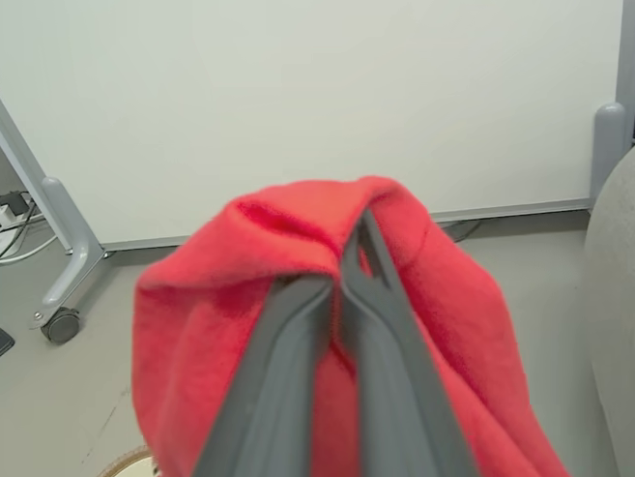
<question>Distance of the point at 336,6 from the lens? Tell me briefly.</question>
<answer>597 mm or so.</answer>
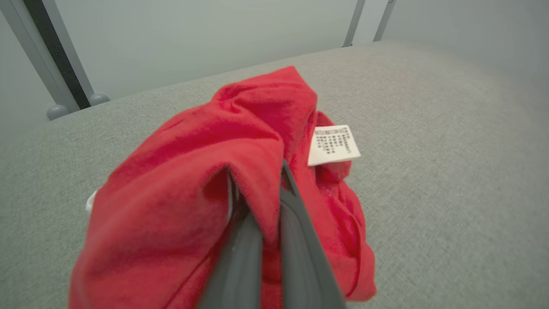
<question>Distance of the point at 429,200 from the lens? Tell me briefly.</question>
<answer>173 mm or so.</answer>
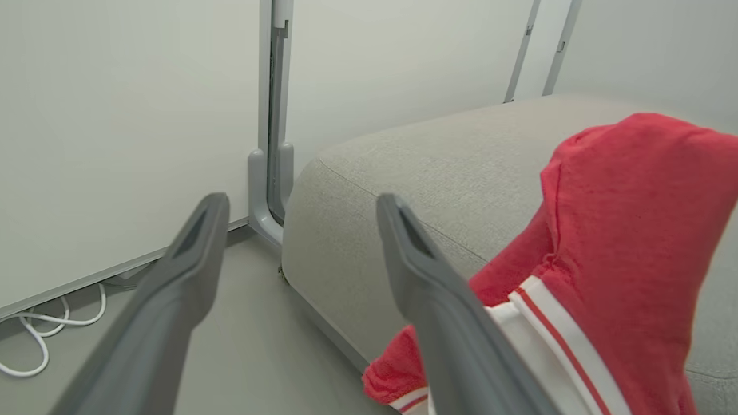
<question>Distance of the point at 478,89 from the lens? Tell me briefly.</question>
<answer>1366 mm or so.</answer>
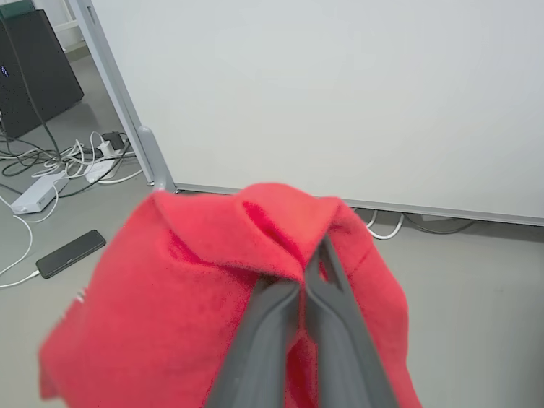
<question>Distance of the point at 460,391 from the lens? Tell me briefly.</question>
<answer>483 mm or so.</answer>
